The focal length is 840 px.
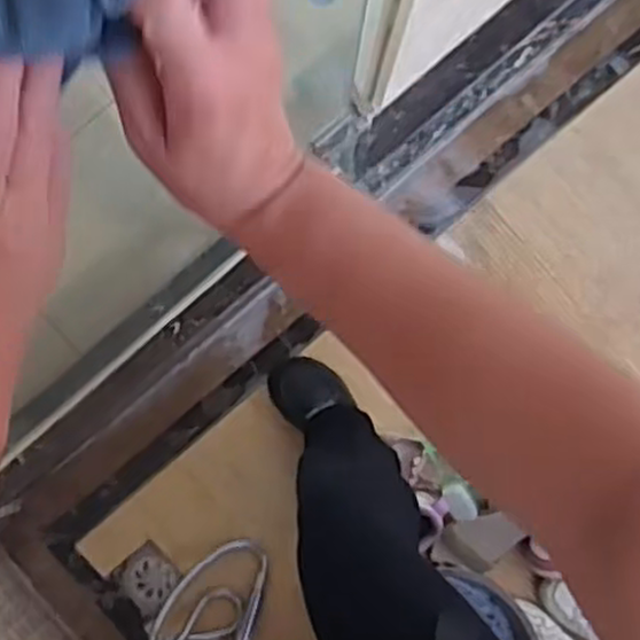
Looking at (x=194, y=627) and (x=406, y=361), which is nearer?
(x=406, y=361)

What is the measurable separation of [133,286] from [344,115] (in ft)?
1.92

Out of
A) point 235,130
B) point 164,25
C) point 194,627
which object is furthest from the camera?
point 194,627

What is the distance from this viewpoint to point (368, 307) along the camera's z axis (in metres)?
0.38

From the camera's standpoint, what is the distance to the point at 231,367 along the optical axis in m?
1.36

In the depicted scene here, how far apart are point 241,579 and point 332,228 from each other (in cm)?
103.9

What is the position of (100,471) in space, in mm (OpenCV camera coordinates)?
(-360, 248, 1343)

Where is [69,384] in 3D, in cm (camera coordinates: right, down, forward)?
(-36.9, 9.6, 121.3)

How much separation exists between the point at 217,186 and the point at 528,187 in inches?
41.49

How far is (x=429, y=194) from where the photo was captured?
135.4 centimetres

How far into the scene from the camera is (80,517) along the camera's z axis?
4.375 ft

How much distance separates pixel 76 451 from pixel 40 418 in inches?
4.50

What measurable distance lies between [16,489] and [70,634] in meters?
0.27

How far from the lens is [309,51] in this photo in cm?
132.2

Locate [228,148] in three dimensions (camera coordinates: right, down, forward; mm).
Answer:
(-40, -73, 363)

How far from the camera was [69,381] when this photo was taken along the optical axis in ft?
3.97

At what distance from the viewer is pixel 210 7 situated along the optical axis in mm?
332

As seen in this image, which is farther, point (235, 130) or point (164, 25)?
point (235, 130)

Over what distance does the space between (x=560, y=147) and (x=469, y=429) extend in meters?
1.08

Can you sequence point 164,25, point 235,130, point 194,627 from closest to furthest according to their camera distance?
point 164,25
point 235,130
point 194,627

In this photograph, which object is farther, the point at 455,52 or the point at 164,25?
the point at 455,52

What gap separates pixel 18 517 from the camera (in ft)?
4.38

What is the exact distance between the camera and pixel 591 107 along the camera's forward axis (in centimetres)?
136.4
